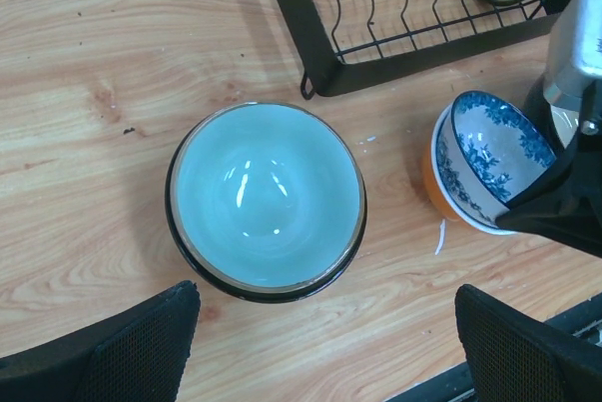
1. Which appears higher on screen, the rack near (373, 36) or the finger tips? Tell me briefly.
In the picture, the rack near (373, 36) appears higher than the finger tips.
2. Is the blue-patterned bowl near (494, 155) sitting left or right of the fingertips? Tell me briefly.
The blue-patterned bowl near (494, 155)? right.
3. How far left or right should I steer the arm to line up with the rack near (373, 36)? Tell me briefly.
Maybe 1.5 inches to the right.
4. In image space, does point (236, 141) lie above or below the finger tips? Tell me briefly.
Point (236, 141) appears above the finger tips in the photo.
